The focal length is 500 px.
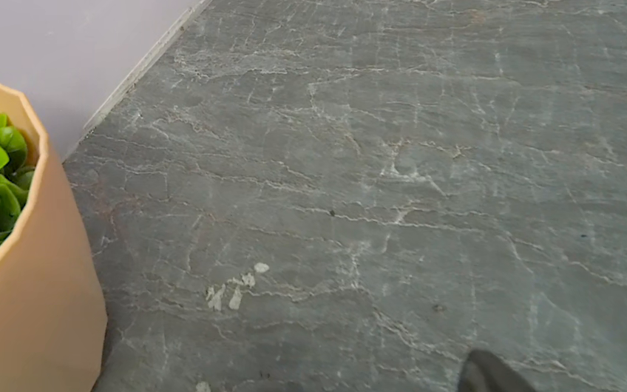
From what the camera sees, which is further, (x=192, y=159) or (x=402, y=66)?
(x=402, y=66)

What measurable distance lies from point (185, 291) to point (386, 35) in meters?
0.240

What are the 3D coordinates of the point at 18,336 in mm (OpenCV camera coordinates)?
(-102, 46, 165)

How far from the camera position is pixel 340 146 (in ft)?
1.088

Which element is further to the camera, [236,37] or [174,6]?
[174,6]

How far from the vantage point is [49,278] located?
0.578 feet

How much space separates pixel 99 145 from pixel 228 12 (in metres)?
0.171

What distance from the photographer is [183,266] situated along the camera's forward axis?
283mm

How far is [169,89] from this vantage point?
1.217ft

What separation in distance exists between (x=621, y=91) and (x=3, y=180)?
1.162 ft

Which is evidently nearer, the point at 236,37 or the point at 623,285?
the point at 623,285

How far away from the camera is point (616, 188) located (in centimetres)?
30.9

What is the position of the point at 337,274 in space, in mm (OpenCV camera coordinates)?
(9, 36, 280)

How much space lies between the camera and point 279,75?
1.234 feet

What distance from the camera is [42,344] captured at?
0.182 metres

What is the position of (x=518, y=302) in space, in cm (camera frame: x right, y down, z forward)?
(9.0, 4.3, 27.2)

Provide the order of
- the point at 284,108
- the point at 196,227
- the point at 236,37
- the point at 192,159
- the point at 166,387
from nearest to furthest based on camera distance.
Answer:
the point at 166,387 → the point at 196,227 → the point at 192,159 → the point at 284,108 → the point at 236,37

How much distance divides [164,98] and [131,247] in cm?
12.5

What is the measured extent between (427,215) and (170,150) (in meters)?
0.165

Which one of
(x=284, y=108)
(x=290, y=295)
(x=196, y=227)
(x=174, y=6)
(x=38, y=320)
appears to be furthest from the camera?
(x=174, y=6)

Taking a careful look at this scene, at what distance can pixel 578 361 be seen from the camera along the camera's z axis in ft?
0.844

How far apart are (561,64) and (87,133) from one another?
0.330 meters

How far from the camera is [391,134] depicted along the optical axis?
13.27 inches
